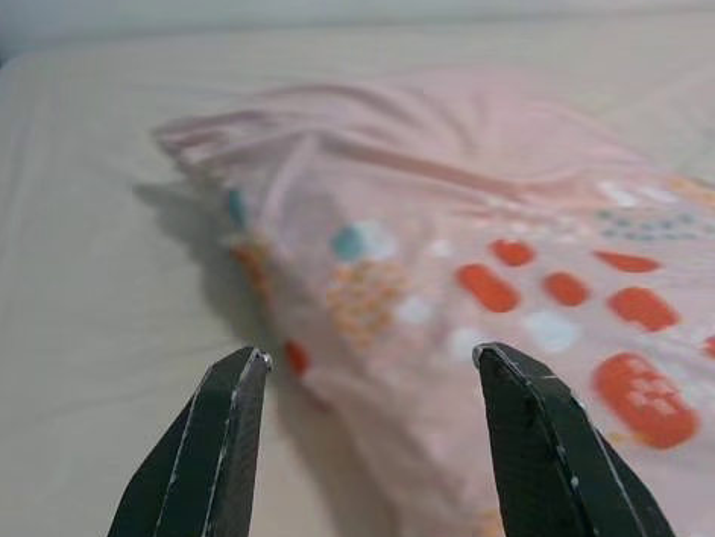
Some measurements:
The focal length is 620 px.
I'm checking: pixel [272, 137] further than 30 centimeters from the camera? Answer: Yep.
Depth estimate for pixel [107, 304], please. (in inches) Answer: 20.5 inches.
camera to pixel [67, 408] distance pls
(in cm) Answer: 44.4 centimeters.
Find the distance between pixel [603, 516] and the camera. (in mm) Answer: 72 millimeters.
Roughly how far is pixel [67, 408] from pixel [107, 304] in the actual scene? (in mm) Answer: 106 millimeters.
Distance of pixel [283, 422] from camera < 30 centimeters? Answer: Nope.
